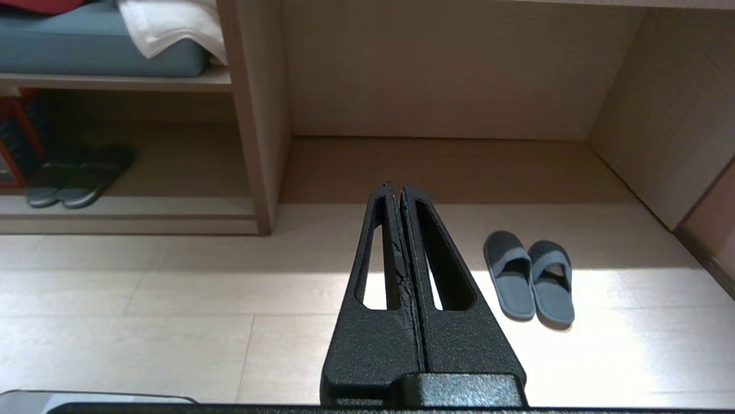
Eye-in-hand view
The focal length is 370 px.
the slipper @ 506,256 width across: 10 centimeters
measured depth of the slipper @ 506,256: 93 centimeters
